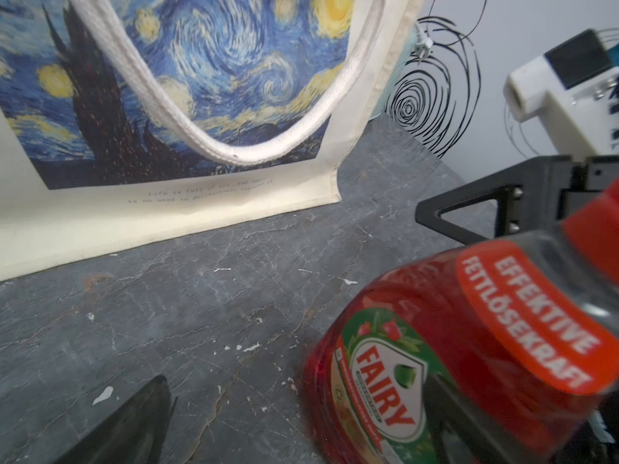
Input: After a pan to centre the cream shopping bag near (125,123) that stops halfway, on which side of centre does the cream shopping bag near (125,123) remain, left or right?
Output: Left
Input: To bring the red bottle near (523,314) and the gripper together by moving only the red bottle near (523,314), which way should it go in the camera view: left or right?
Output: Left
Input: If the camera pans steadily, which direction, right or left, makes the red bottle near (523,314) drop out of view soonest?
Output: Left
